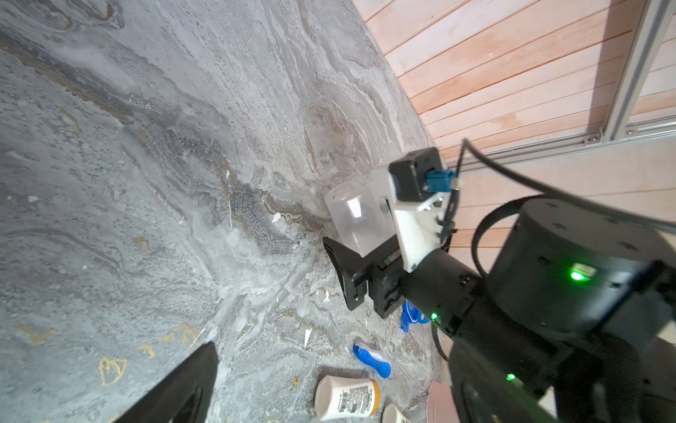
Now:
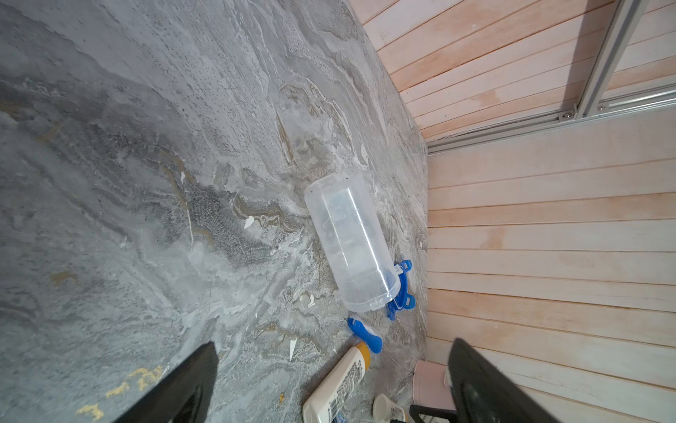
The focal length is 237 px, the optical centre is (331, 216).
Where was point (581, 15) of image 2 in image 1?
[599, 43]
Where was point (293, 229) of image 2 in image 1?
[313, 229]
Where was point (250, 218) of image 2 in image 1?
[278, 214]
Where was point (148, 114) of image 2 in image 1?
[207, 124]
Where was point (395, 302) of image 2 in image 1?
[409, 315]
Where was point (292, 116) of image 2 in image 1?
[317, 131]
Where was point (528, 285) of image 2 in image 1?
hidden
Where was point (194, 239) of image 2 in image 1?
[232, 225]
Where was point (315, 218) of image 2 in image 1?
[335, 220]
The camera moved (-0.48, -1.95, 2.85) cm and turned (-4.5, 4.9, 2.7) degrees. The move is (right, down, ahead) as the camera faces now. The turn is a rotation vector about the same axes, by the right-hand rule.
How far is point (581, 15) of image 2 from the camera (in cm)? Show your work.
In image 1: (599, 43)
Lens distortion: small, but non-square pixels can throw off triangulation
Depth by eye: about 41.4 cm
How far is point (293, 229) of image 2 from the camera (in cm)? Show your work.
In image 1: (313, 229)
Lens distortion: small
Without the rotation = (313, 229) rotated by (4.5, -4.9, -2.7) degrees = (293, 212)
Shift in y = 212 - 229 = -17 px
Pixels from centre = 212 - 216 = -4 px
Depth = (focal length * move down - pixels from centre * move ahead) / shift = (237 * (-1.95) - (-4) * 2.85) / (-17) = (-462.15 - (-11.4)) / (-17) = -450.75 / (-17) = 26.5 cm
